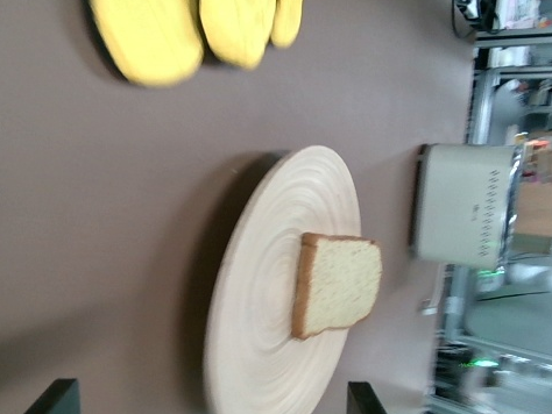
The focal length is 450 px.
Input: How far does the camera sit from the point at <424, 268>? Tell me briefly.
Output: Approximately 1188 mm.
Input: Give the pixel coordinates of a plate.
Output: <269, 320>
